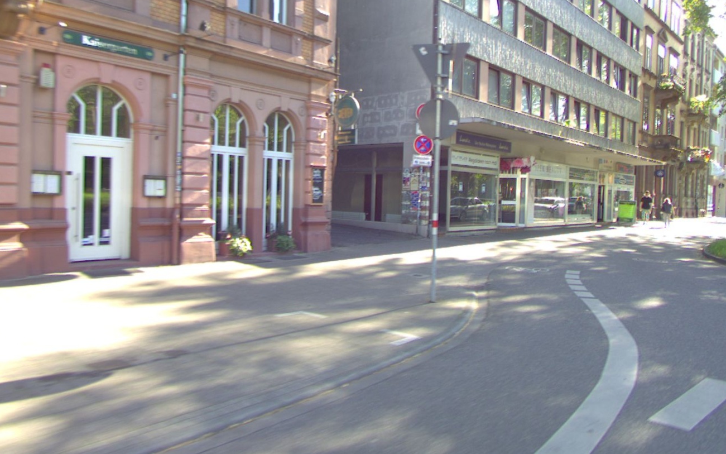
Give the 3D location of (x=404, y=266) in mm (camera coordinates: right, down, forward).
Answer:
(832, 778, 11852)

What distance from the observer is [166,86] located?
34.4 ft

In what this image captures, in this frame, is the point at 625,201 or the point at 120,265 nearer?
the point at 120,265

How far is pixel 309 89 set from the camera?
525 inches

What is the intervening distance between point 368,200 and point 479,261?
12.3m

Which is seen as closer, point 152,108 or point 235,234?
point 152,108

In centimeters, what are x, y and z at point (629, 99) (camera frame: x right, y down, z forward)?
(1514, -713, 3378)

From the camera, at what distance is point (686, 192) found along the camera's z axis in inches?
1885

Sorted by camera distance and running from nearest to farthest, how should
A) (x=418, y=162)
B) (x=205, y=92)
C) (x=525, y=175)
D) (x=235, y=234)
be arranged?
(x=205, y=92) → (x=235, y=234) → (x=418, y=162) → (x=525, y=175)

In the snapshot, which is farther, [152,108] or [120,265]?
[152,108]

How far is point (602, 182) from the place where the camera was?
31.1 m

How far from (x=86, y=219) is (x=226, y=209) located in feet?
11.7

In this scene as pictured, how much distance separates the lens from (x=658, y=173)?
131ft

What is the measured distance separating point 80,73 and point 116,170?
184 centimetres

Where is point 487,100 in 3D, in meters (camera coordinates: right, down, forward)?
(4.39, -4.39, 20.46)

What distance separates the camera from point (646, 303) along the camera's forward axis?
338 inches

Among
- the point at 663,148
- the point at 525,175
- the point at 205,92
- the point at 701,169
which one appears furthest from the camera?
the point at 701,169

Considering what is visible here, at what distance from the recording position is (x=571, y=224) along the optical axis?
2761 centimetres

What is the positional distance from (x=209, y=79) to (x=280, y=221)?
370 centimetres

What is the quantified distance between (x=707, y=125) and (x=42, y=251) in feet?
185

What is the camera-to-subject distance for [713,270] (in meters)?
12.8

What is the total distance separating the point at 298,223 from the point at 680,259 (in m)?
9.51

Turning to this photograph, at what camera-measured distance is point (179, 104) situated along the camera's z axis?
10510mm
